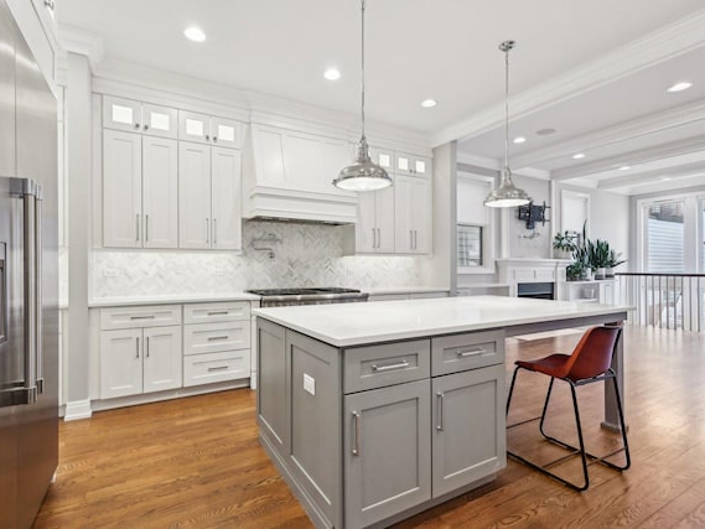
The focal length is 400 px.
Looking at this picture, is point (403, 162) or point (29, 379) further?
point (403, 162)

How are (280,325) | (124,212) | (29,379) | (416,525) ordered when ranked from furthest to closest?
1. (124,212)
2. (280,325)
3. (416,525)
4. (29,379)

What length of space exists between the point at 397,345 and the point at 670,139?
592 cm

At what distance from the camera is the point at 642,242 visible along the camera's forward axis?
907cm

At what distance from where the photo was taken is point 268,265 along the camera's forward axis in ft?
15.1

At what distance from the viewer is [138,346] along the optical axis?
3343mm

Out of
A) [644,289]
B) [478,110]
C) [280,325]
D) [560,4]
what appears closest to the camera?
[280,325]

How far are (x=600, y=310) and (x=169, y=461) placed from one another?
9.36 feet

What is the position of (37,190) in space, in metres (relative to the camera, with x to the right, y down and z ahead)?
(-1.23, -0.29, 1.53)

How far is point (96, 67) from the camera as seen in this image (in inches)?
133

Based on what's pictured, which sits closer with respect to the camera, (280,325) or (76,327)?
(280,325)

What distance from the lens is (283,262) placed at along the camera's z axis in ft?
15.4

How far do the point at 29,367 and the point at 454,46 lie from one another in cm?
353

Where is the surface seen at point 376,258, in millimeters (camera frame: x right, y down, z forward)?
(318, -85, 5453)

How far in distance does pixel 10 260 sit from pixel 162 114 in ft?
9.21

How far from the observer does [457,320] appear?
213 cm

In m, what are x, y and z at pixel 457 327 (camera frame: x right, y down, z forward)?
(0.51, 0.31, 1.94)

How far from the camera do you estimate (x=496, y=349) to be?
2.13 meters

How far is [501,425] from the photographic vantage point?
214 centimetres

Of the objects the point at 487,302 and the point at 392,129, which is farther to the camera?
the point at 392,129

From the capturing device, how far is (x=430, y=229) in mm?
5489

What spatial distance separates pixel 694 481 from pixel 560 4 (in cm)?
308

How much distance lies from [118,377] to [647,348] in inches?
252
